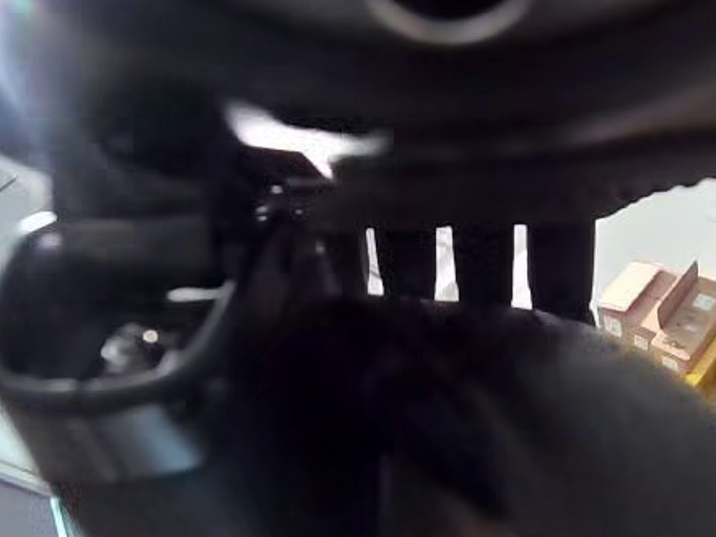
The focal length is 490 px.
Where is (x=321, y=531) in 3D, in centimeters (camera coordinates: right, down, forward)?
(-0.5, 3.4, 6.3)

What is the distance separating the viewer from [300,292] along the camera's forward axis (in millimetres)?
67

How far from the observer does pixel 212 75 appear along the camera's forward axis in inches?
2.22

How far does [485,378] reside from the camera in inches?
2.72

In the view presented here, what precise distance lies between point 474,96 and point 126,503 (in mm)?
62

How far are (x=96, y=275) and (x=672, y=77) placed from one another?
0.07 meters

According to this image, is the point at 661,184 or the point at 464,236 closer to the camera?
the point at 661,184

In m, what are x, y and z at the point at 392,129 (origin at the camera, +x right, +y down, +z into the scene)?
(0.004, -0.016, 0.057)

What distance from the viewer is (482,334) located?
74 mm

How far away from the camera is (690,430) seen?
0.223 feet

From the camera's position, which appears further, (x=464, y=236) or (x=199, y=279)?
(x=464, y=236)

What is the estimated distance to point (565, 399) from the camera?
6.8cm

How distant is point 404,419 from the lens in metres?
0.07

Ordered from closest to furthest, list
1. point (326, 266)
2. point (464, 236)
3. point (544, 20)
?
point (544, 20) → point (326, 266) → point (464, 236)

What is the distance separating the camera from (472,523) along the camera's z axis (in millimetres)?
62

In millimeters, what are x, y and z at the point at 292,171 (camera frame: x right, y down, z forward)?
(-8, -12, 63)

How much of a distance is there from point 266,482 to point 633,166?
0.193 ft

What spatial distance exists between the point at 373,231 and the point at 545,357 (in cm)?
5.1

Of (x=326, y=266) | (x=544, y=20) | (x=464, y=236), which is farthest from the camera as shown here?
(x=464, y=236)

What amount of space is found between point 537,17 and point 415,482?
0.192 feet

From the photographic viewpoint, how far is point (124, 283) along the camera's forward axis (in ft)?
0.20

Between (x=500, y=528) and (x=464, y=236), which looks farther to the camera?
(x=464, y=236)
